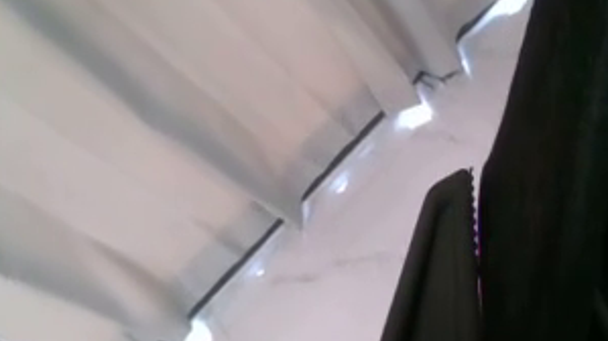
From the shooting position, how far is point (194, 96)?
1.50m

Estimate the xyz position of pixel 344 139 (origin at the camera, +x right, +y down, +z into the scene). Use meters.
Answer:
(0.110, -0.080, 1.698)

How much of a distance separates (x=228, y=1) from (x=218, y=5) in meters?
0.02

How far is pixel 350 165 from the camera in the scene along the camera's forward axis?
169.4 centimetres

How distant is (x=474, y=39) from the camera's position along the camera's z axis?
1692 millimetres

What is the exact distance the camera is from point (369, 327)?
4.565ft

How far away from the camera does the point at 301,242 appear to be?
1.65 m

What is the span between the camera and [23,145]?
1365 mm

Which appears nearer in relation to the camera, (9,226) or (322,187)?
(9,226)

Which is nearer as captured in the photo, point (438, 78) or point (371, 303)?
point (371, 303)

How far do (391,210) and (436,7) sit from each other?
51.1 cm

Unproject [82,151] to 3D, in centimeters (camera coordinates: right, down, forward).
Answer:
(-43.2, -3.6, 142.6)

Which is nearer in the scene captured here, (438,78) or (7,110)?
(7,110)

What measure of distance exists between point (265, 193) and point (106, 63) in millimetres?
458

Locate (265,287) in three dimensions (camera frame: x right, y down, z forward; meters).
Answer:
(-0.087, 0.286, 1.645)

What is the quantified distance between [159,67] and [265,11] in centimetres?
25.9

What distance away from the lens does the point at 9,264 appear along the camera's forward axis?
1.43m

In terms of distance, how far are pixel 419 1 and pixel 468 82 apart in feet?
0.82

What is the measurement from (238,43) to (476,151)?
579mm

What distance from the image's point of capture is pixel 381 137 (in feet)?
5.53

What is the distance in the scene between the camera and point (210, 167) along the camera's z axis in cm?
151.9
